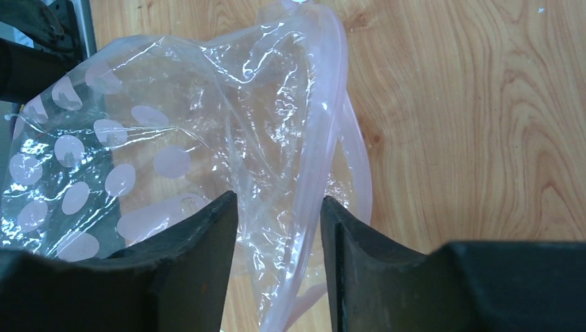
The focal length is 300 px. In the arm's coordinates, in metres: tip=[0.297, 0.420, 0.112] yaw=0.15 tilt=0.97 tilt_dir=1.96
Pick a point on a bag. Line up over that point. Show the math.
Bag: pixel (182, 120)
Spot straight below the gripper: (322, 191)
Error right in the picture: about -0.139 m
Error up in the picture: about 0.068 m
Picture right, in the arm's axes = (cos(yaw), sin(yaw)) = (cos(0.15), sin(0.15)) = (0.989, 0.149)
Picture up, in the arm's axes = (-sin(yaw), cos(yaw)) = (-0.149, 0.989)
Move = error right * picture right + error up * picture up = -0.139 * (0.989, 0.149) + 0.068 * (-0.149, 0.989) = (-0.148, 0.047) m
New position = tip + move = (0.297, 0.420) + (-0.148, 0.047) = (0.149, 0.467) m
Distance to move = sqrt((-0.148)^2 + 0.047^2) = 0.155 m
Already lined up (within 0.02 m)? 0.155 >= 0.02, so no
